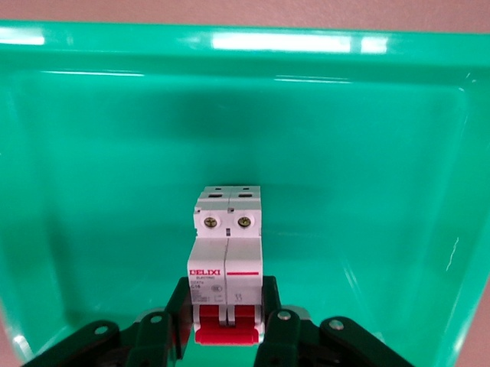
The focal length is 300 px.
[request] Where in 3D space is the breaker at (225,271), relative to the camera? Use the camera axes x right, y down, z forward and give the answer in meters.
[reply] (-0.010, 0.041, 0.138)
